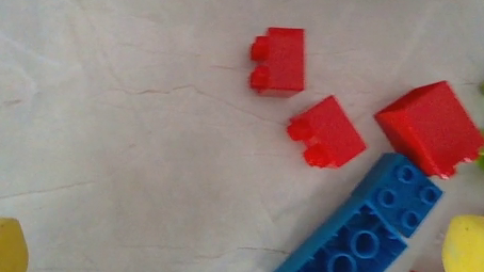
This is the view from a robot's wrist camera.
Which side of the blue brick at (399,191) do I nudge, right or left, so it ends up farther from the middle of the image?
Left.
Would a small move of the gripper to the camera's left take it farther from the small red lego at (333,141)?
Yes.
